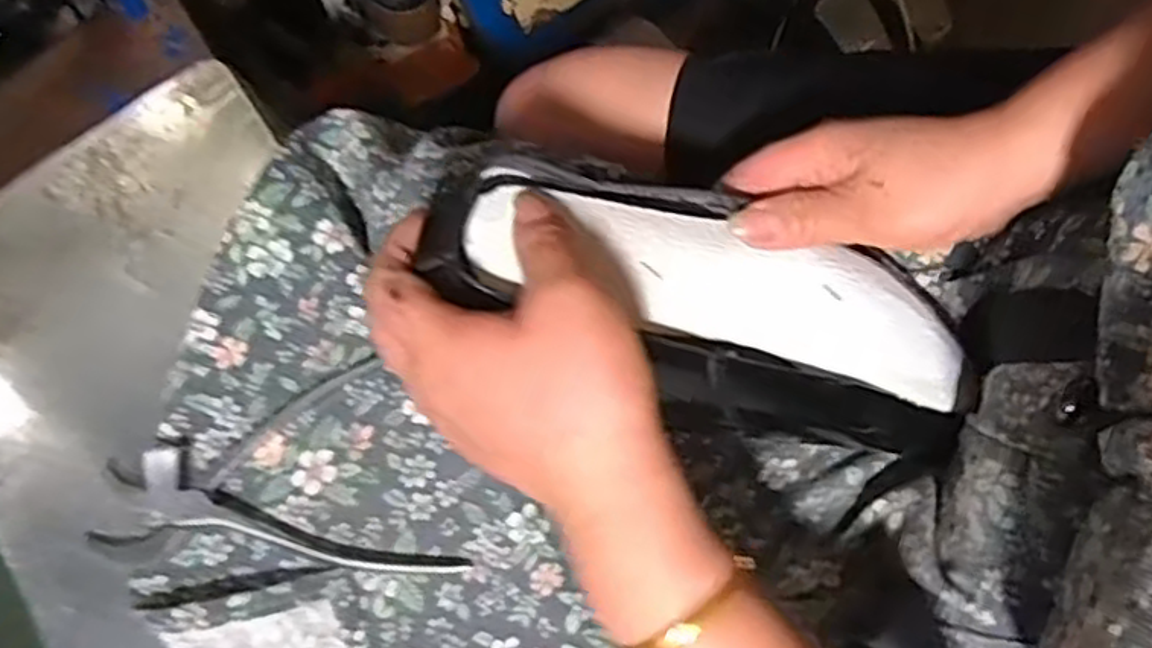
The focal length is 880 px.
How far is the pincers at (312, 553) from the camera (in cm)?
43.6
